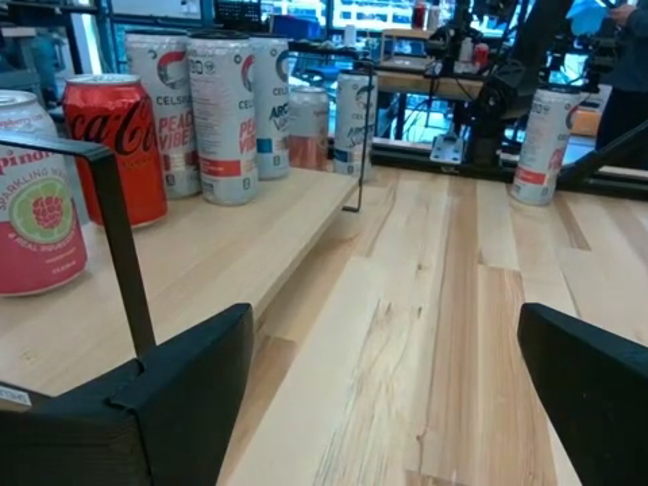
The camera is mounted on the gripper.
Prompt: How far does the camera sit from the point at [546, 405] (mm)? Digits only.
Response: 93

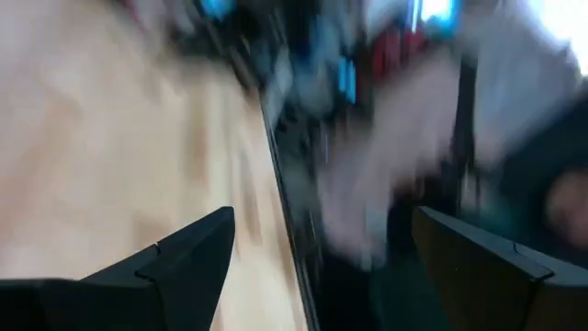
Prompt: How far does the camera sit from the point at [221, 199] (mm)? Digits only.
Response: 448

